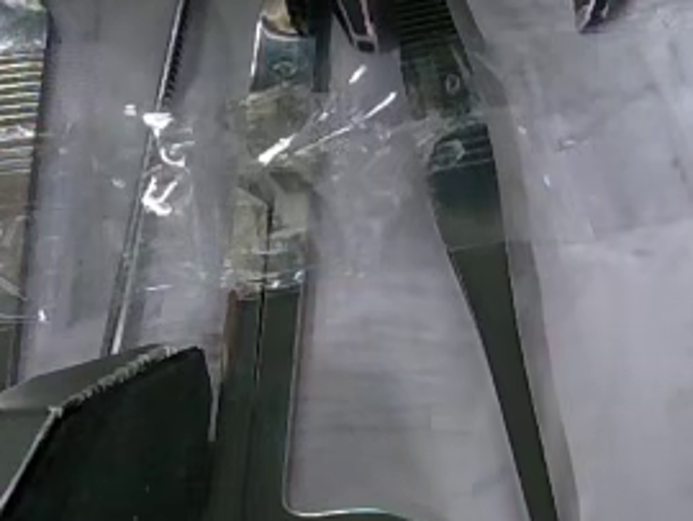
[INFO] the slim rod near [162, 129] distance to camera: 5.1 inches.
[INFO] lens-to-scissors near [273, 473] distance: 3.9 inches.
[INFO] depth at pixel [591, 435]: 3.8 inches.
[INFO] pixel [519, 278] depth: 4.2 inches.
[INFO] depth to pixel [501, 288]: 4.2 inches.
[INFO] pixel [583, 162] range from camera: 4.5 inches.
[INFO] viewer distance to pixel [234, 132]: 5.0 inches.
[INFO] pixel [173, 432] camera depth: 3.7 inches.
